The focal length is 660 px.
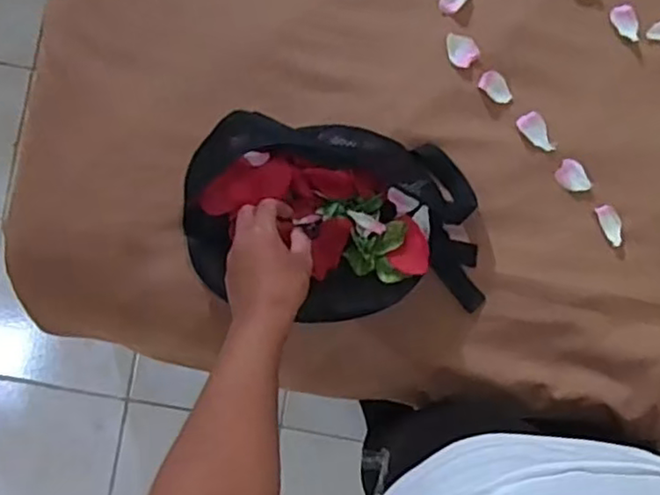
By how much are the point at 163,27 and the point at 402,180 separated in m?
0.31

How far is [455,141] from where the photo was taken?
714 millimetres

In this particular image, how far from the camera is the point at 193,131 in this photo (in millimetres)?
721

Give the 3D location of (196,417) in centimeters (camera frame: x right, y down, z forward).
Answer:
(-9.5, 12.0, 46.7)

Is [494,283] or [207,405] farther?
[494,283]

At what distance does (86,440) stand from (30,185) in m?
0.70

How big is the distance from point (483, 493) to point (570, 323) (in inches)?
13.49

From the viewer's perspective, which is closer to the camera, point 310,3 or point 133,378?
point 310,3

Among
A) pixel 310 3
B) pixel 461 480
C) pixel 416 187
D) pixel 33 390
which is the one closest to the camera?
pixel 461 480

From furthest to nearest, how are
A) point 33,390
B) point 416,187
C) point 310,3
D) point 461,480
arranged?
point 33,390 → point 310,3 → point 416,187 → point 461,480

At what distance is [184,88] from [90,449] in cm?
82.0

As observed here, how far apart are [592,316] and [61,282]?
60.0 centimetres

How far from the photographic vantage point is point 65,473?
123.2 cm

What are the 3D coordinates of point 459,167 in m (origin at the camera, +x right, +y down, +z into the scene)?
(0.139, -0.086, 0.713)

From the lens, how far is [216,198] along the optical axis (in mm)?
690

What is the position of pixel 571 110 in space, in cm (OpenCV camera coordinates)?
(26.1, -14.8, 71.9)

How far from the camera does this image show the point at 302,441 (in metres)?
1.24

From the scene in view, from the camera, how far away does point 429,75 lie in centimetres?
71.8

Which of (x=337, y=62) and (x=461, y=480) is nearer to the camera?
(x=461, y=480)

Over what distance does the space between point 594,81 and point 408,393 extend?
1.301 feet

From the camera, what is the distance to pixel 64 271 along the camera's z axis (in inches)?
29.32

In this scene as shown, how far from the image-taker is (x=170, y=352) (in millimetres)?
871

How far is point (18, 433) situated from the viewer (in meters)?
1.25
